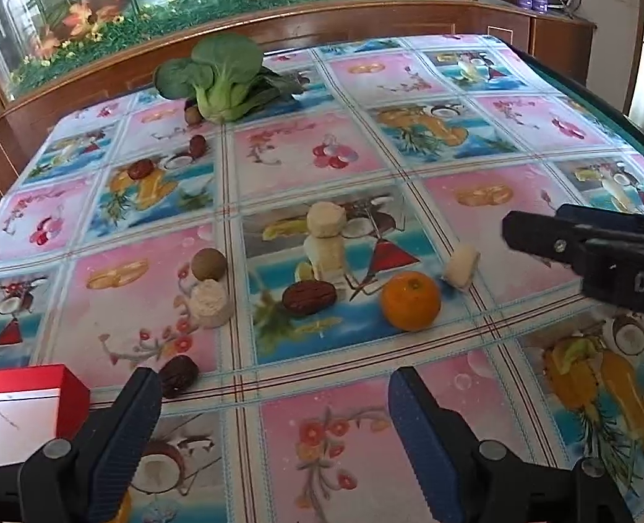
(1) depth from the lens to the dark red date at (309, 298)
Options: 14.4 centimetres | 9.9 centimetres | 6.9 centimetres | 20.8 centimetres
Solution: 20.8 centimetres
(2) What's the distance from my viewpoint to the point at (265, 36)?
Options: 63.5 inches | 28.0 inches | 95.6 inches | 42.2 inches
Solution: 42.2 inches
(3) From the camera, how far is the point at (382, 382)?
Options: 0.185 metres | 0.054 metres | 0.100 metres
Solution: 0.185 metres
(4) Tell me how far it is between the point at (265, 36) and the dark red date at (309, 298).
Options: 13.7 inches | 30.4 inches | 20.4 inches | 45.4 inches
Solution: 45.4 inches
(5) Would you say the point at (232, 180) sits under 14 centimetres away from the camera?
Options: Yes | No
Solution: No
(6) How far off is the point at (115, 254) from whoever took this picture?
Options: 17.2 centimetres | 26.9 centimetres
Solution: 26.9 centimetres
